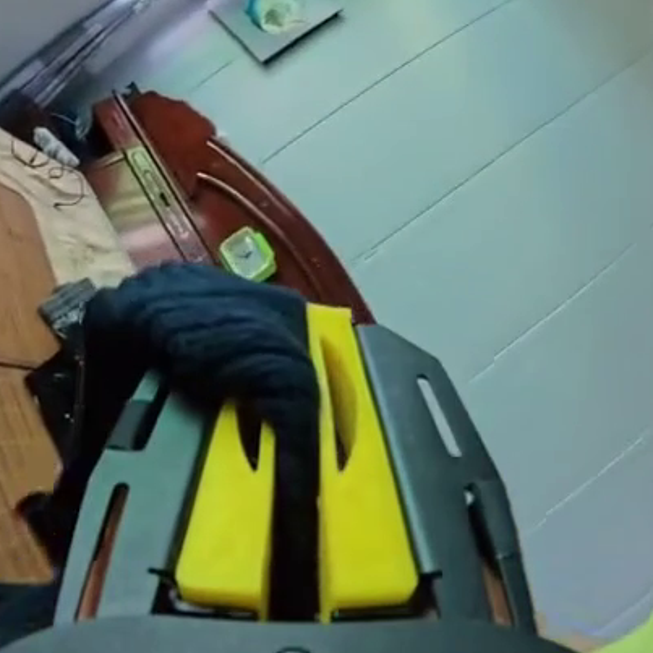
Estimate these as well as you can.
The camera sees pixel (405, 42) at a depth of 1.96 m.
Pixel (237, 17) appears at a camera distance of 2.12 m.
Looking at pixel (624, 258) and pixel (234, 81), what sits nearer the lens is pixel (624, 258).
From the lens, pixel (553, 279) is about 1.73 m away.
